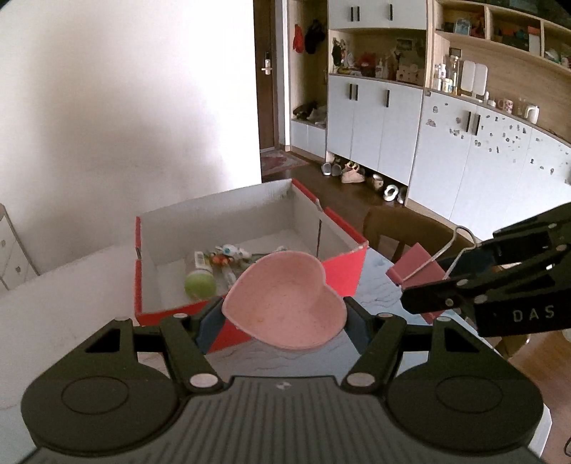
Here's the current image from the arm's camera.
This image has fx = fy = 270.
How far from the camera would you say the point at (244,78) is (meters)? about 1.012 meters
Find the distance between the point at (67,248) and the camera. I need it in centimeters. about 90.0 centimeters
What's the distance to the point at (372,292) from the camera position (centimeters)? about 37.4 centimeters
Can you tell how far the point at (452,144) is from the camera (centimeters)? about 139.8 centimeters
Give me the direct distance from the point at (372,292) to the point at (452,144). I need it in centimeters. about 156.7 centimeters
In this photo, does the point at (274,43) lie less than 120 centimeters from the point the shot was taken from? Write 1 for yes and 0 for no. 0
